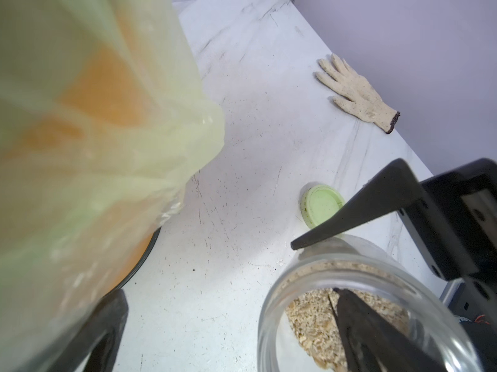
**Which of the jar and the pale green lid is closer to the fingertips?
A. the jar B. the pale green lid**
A

